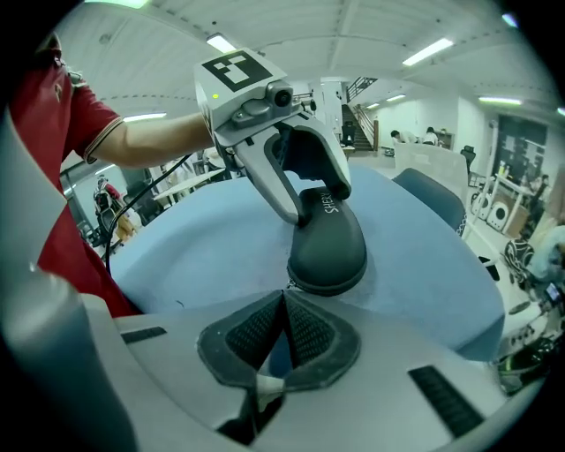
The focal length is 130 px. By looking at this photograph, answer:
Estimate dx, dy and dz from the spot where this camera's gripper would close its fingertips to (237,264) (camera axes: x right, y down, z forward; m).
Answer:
(-0.053, -0.004, 0.051)

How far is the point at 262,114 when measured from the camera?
0.102 meters

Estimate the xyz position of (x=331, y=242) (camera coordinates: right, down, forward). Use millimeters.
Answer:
(34, 13, 96)

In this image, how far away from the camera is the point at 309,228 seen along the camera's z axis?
111mm

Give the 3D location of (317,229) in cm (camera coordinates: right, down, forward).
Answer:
(2.6, 0.4, 10.6)

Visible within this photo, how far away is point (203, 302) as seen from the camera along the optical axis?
0.118 meters

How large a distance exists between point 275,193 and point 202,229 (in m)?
0.224

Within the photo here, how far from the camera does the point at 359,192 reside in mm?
277

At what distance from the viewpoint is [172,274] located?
15.9cm

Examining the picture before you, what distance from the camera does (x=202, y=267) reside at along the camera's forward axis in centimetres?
16.5

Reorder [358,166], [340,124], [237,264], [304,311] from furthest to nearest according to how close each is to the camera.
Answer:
[340,124], [358,166], [237,264], [304,311]

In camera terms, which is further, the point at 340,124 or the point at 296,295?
the point at 340,124

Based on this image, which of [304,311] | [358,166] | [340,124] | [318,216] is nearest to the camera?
[304,311]

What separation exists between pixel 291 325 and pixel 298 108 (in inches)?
8.22

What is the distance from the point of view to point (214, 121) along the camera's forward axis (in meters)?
0.093

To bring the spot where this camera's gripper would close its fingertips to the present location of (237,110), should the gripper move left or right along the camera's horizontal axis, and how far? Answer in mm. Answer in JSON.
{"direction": "left", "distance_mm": 38}

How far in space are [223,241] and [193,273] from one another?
0.069 m

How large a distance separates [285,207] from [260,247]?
0.087 meters

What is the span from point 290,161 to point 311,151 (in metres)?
0.034

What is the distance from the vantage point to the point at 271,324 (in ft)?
0.286

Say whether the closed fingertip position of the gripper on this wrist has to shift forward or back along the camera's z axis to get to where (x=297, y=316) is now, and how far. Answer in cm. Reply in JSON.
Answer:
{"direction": "back", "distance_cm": 2.3}

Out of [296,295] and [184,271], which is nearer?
[296,295]

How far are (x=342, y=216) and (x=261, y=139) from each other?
0.104 metres

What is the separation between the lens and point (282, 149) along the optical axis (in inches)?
5.56

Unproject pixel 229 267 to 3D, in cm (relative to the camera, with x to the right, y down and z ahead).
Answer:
(-7.0, 5.3, 15.6)

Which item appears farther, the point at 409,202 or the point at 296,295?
the point at 409,202

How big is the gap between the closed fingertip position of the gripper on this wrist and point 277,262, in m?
0.044
